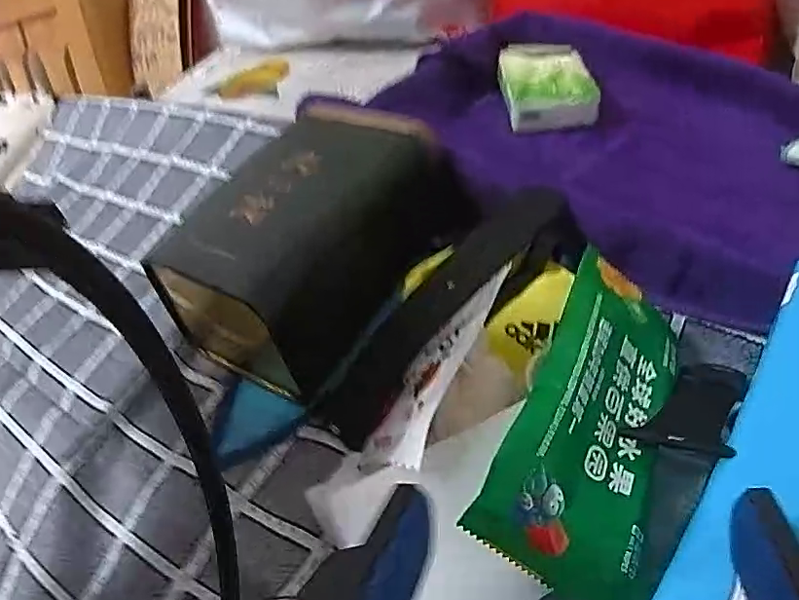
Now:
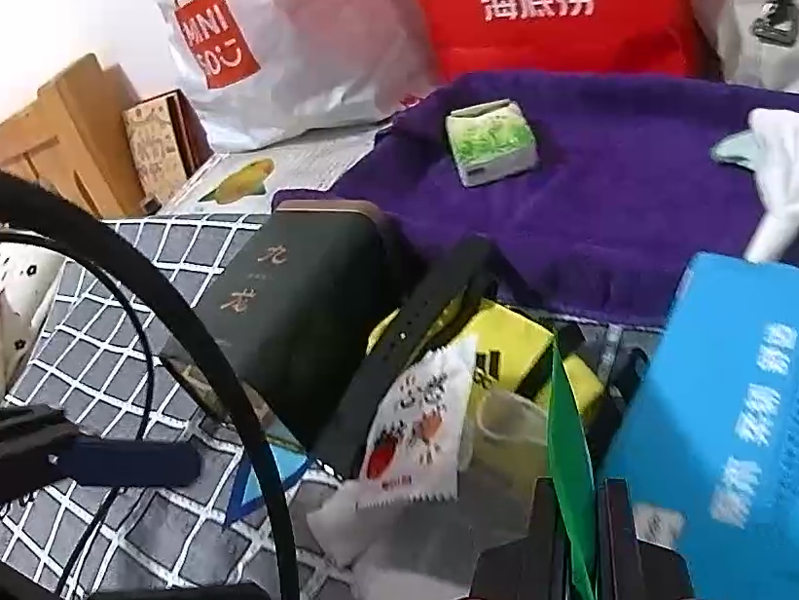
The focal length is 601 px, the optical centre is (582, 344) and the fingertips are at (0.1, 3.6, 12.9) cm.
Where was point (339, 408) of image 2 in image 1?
[351, 356]
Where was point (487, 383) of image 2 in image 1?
[531, 358]
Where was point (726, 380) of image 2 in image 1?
out of view
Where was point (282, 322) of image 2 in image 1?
[304, 243]
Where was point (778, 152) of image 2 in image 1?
out of view
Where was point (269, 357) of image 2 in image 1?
[281, 281]
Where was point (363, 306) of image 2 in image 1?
[397, 241]
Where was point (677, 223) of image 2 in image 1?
[746, 218]
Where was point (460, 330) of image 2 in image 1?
[520, 291]
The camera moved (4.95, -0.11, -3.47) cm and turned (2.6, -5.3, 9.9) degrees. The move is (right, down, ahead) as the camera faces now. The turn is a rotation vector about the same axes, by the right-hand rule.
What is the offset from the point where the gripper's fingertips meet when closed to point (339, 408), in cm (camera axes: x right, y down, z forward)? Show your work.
In image 1: (351, 356)
Lens distortion: too large to triangulate
Depth by eye ≈ 25.7 cm
Right of the camera ≈ -11.1 cm
Down from the camera ≈ 2.9 cm
From the fingertips = (right, down, depth) - fingertips = (-11.1, 2.9, 25.7) - (0.1, 3.6, 12.9) = (-11.2, -0.7, 12.8) cm
Between the fingers? no
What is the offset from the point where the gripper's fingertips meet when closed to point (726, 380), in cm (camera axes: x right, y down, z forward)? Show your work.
In image 1: out of view, so can't triangulate
Depth by eye ≈ 19.5 cm
Right of the camera = (x - centre x) · depth / focal length = (726 - 582) · 19.5 / 601 = 4.7 cm
Down from the camera = (y - centre y) · depth / focal length = (380 - 344) · 19.5 / 601 = 1.2 cm
From the fingertips = (right, down, depth) - fingertips = (4.7, 1.2, 19.5) - (0.1, 3.6, 12.9) = (4.6, -2.4, 6.6) cm
Between the fingers? no
